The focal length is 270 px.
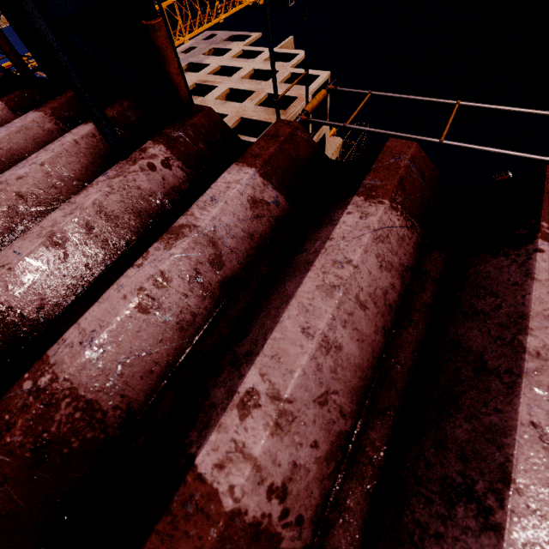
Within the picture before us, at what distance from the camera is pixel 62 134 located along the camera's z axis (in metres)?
1.64

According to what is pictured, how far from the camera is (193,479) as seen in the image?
1.72 feet

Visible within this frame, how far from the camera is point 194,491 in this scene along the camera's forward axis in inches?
20.1

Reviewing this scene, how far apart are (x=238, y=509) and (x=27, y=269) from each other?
991 mm

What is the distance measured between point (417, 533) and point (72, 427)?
30.5 inches

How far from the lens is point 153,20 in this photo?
1096mm

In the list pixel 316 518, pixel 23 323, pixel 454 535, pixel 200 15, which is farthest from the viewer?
pixel 200 15

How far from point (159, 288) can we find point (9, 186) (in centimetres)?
102

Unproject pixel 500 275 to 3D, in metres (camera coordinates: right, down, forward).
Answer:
(0.61, 0.00, 0.74)

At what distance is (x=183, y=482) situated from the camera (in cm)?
52

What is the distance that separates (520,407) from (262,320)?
0.57m

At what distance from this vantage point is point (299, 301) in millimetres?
710

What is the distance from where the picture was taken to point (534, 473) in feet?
1.54

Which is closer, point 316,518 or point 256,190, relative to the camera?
point 316,518

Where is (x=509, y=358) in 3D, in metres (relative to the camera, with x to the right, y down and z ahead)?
(0.51, 0.18, 0.59)

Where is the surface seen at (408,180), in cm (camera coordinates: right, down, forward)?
(47, -33, 96)

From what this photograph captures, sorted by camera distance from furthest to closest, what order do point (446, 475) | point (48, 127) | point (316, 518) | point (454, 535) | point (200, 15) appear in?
point (200, 15) > point (48, 127) > point (316, 518) > point (446, 475) > point (454, 535)

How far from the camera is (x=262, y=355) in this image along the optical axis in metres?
0.64

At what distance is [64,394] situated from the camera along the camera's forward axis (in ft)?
2.19

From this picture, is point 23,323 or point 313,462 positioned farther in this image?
point 23,323

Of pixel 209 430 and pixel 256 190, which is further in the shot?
pixel 256 190

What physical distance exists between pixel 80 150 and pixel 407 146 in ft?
4.96

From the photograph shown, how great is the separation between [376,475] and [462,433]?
0.67 feet
